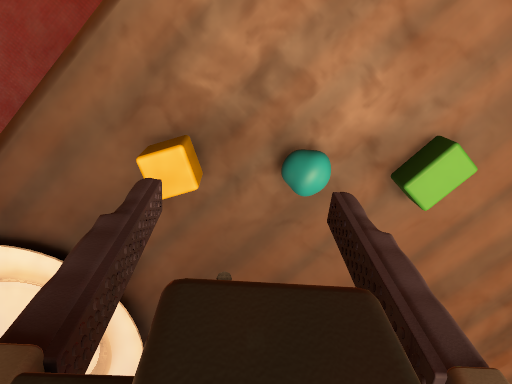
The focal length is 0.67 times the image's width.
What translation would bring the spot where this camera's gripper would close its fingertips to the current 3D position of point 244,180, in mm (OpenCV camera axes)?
(-5, -13, 106)

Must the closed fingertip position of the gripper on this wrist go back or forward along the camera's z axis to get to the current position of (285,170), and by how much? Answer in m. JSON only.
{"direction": "forward", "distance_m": 0.081}

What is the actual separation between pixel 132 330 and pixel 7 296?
0.11m

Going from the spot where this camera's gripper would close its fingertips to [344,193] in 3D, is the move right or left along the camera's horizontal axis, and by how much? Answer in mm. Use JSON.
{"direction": "right", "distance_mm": 46}

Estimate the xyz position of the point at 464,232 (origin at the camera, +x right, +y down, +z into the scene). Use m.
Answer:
(0.181, 0.035, 0.301)

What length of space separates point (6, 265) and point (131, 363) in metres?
0.14

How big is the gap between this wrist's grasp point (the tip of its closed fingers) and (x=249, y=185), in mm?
108

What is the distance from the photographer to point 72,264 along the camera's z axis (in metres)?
0.10

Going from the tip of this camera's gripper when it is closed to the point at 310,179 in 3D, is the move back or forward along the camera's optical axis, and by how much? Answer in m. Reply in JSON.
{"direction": "forward", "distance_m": 0.071}

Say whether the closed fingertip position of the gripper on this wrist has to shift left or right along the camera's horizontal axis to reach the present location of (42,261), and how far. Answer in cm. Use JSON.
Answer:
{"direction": "left", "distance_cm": 16.5}

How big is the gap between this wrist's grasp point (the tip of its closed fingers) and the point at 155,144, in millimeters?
117

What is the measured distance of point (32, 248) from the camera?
289 millimetres

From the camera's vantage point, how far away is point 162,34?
23.3cm

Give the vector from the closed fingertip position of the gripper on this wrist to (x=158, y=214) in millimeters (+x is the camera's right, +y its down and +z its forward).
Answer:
(-40, 6, -10)

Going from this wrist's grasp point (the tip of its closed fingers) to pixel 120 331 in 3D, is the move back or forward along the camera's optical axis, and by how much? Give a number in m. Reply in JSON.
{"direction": "forward", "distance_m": 0.136}

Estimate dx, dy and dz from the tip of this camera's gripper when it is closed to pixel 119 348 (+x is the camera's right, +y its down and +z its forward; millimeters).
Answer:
(-119, 137, 144)

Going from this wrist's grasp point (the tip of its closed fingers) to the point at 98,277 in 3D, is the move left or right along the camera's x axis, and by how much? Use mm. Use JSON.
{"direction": "left", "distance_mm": 39}

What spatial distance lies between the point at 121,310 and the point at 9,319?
107mm

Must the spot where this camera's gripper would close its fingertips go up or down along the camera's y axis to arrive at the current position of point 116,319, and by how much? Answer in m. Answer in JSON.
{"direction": "down", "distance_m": 0.106}

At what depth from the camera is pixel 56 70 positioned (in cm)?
24.0
